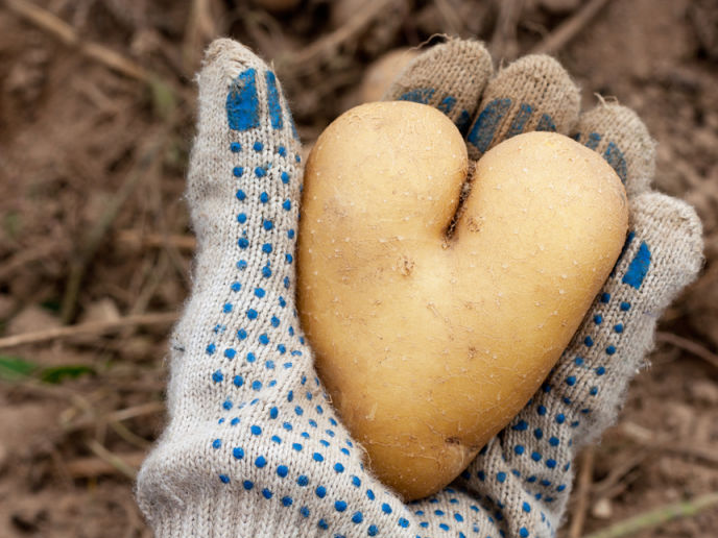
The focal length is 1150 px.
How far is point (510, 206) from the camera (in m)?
0.308
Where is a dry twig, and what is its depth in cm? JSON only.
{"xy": [709, 359], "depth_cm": 42.9}
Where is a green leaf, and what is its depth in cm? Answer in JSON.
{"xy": [64, 372], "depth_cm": 41.2}
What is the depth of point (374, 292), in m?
0.312
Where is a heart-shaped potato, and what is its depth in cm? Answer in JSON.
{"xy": [443, 280], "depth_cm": 31.2}
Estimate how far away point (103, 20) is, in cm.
48.4
